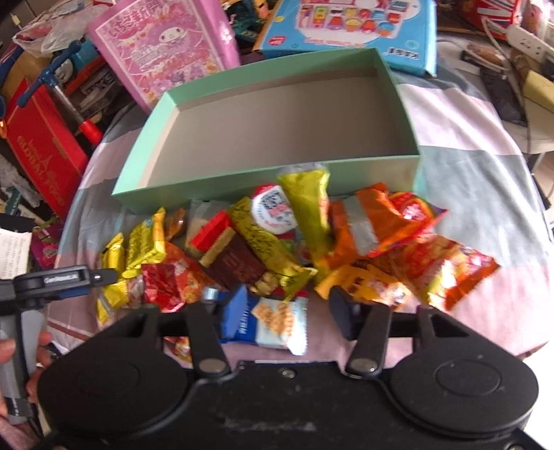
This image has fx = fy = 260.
Which is nearer in depth, the blue toy box at column 350, row 27 or the empty mint-green box at column 242, row 183?
[A] the empty mint-green box
[B] the blue toy box
Answer: [A] the empty mint-green box
Could you estimate how far the spot at column 122, row 70 is from the camera?
[A] 34.6 centimetres
[B] 58.9 centimetres
Answer: [A] 34.6 centimetres
Is the camera more than 8 centimetres away from the spot at column 483, row 273?
[A] Yes
[B] No
Answer: [A] Yes
